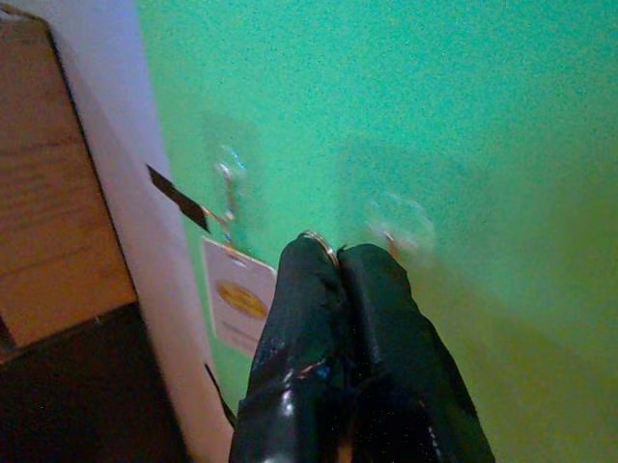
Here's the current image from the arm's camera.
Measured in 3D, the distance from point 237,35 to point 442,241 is 11.5 centimeters.
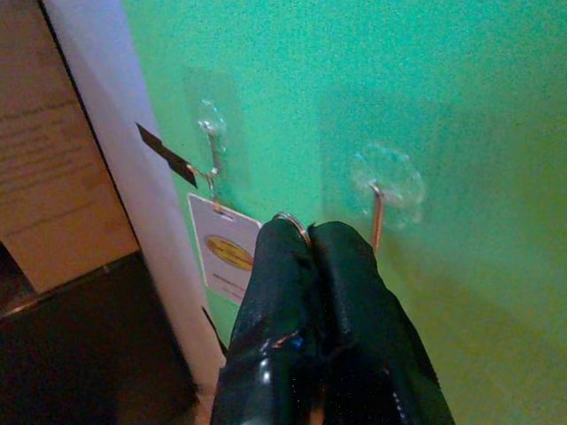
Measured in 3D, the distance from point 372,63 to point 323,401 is 8.0 centimeters.
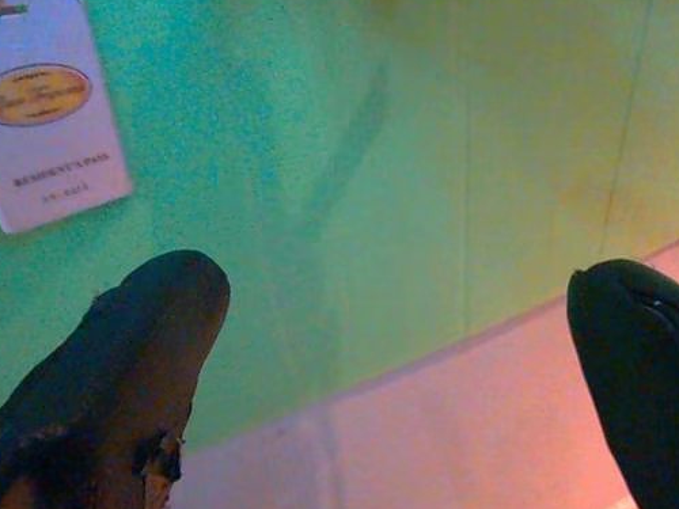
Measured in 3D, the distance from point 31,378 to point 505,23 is 28.3 centimeters.
